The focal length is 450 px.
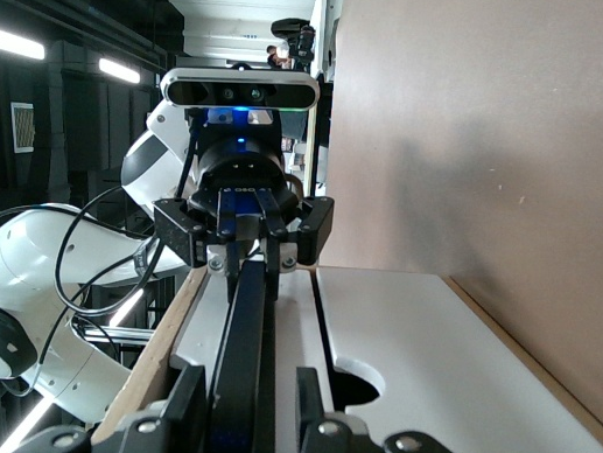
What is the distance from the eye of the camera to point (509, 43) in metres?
0.304

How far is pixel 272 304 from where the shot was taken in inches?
9.91

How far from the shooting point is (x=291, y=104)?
0.341m

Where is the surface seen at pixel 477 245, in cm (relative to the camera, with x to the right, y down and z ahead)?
(12.7, 1.4, 33.2)

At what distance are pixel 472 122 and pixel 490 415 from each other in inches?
9.31

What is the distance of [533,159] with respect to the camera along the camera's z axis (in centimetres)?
26.7

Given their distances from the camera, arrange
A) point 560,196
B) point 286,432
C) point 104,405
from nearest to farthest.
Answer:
point 286,432 < point 560,196 < point 104,405

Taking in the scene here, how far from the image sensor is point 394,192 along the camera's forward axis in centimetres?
57.5

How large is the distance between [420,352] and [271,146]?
8.19 inches

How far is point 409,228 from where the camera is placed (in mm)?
502

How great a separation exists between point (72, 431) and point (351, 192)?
812 millimetres

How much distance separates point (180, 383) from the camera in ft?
0.468

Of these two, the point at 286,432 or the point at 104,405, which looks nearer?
the point at 286,432

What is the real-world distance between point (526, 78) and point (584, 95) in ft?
0.196

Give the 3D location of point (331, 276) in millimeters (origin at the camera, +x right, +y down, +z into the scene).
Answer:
(22, 36, 329)

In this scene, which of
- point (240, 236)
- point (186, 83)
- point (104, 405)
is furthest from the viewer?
point (104, 405)

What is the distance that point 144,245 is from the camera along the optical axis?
1.793 ft

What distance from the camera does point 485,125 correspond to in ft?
1.089

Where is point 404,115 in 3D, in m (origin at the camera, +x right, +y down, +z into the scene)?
(0.124, -0.136, 0.556)

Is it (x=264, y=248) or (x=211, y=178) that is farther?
(x=211, y=178)

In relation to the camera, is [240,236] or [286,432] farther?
[240,236]

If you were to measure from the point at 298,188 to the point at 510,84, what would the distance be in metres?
0.170

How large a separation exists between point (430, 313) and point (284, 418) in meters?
0.145
